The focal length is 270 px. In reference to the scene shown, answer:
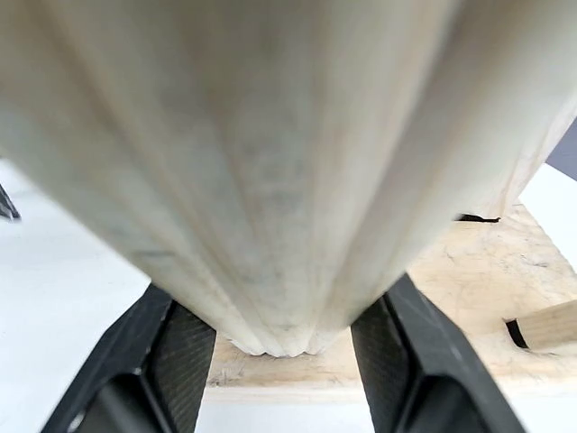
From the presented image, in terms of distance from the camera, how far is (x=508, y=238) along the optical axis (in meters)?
0.166

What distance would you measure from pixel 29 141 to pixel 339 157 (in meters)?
0.045

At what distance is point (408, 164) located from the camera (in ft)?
0.140

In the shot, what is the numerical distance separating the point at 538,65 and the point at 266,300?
0.192 ft

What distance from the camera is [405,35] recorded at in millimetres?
31

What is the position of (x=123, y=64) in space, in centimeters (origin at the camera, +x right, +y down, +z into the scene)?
(-1.9, -2.0, 3.3)

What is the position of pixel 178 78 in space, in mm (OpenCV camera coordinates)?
(-13, -19, 34)

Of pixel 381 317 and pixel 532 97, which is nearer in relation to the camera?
pixel 532 97

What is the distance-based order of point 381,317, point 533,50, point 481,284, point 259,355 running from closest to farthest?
point 533,50 < point 381,317 < point 259,355 < point 481,284

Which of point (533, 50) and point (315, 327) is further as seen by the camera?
point (315, 327)

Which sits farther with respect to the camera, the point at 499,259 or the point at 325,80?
the point at 499,259

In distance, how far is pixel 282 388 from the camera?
3.92 inches

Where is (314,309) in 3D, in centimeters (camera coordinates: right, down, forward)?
(0.7, 1.8, 6.6)

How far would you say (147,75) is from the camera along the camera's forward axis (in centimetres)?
3.4

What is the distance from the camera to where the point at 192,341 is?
0.220 feet

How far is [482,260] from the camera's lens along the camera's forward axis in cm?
15.5

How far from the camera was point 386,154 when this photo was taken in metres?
0.042

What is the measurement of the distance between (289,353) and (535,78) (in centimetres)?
9.2

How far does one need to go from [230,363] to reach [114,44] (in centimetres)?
10.1

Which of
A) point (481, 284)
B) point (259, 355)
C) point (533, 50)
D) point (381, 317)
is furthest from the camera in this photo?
point (481, 284)

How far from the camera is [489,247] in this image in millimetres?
161

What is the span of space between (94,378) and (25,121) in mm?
49

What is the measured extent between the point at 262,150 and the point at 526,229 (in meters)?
0.202
